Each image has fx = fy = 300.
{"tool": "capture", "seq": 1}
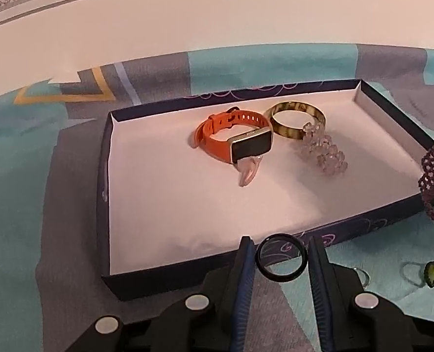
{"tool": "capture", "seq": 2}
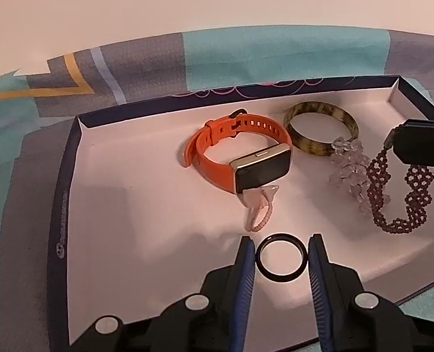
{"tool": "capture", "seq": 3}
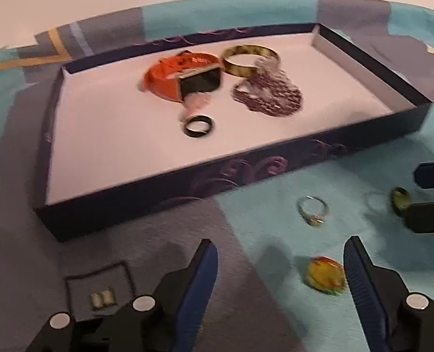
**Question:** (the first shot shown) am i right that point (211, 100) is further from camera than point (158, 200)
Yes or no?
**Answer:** Yes.

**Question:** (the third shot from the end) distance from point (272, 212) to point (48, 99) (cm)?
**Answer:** 31.2

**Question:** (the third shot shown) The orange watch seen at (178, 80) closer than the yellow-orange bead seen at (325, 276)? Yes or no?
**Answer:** No.

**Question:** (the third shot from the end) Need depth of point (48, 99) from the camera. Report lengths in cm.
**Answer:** 33.7

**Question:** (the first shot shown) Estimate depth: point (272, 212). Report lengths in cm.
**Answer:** 22.5

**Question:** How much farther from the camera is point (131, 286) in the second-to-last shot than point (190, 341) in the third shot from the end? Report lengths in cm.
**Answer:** 8.5

